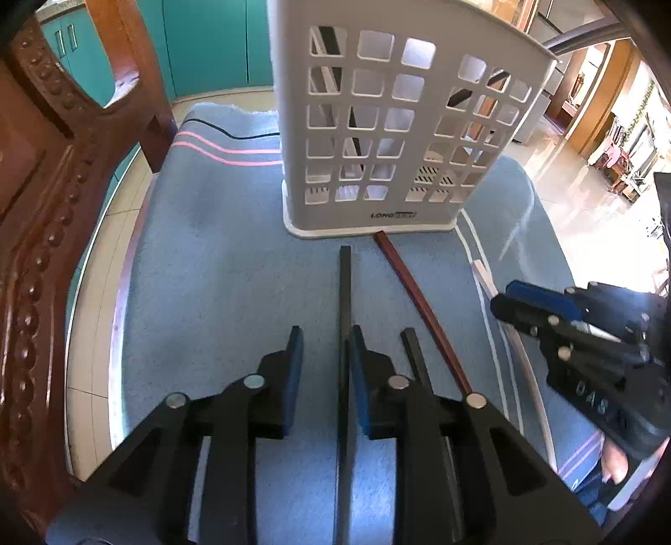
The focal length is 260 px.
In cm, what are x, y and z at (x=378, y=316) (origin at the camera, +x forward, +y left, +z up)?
(15.3, -3.4, -2.7)

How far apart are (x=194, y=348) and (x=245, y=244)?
0.075 meters

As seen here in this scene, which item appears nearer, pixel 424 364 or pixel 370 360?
pixel 370 360

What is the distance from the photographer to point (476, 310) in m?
0.156

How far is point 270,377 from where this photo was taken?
0.278 ft

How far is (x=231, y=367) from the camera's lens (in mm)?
128

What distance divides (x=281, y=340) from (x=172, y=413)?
8.2 cm

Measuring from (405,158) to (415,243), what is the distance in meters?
0.067

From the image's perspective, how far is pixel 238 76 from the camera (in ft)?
3.501

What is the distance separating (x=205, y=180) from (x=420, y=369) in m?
0.205

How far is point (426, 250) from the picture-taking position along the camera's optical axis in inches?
6.91

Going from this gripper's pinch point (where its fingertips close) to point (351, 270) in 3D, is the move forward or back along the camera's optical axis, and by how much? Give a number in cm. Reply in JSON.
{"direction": "forward", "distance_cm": 3.6}

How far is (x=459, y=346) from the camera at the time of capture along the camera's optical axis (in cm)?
14.4

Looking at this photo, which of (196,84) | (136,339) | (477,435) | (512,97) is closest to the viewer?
(477,435)

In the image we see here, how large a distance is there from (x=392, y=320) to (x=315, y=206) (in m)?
0.086

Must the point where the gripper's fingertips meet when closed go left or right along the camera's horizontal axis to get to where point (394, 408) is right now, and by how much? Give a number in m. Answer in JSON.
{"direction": "right", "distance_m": 0.023}

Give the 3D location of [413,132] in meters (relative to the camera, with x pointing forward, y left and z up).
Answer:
(0.116, -0.048, 0.074)

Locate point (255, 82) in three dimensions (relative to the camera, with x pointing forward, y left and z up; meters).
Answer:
(1.123, 0.383, 1.058)

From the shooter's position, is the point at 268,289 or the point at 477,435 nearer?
the point at 477,435

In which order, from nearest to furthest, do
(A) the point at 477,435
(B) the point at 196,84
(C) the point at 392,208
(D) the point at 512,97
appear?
(A) the point at 477,435
(D) the point at 512,97
(C) the point at 392,208
(B) the point at 196,84

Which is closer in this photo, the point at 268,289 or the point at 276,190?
the point at 268,289

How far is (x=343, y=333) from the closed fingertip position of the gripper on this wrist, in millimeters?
17

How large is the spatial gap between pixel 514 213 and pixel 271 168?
9.63 inches

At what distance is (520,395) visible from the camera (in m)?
0.131

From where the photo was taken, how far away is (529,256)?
186 millimetres

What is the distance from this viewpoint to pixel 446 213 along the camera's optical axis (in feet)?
0.584

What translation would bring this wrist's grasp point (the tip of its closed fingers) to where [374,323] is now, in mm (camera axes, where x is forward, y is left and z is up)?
(21, -31, 4)
